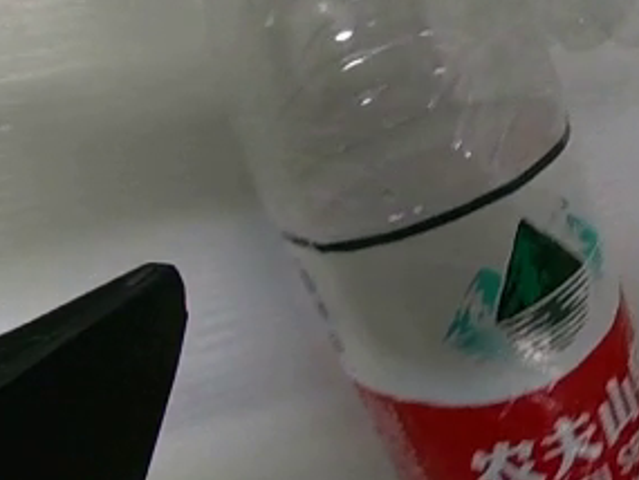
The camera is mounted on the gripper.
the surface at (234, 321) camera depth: 0.21 m.
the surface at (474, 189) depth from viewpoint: 0.15 m.
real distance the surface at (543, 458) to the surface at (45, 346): 0.10 m.
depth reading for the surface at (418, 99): 0.15 m.
